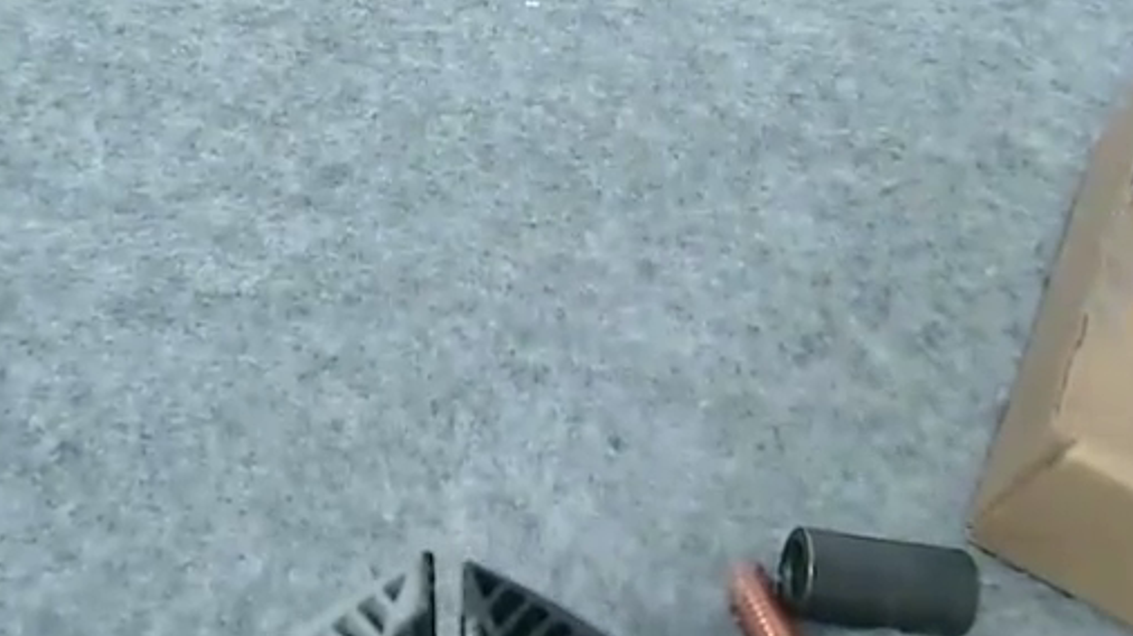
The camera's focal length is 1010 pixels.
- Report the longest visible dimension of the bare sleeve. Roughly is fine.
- approx. 4 cm
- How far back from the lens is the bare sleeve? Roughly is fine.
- approx. 19 cm
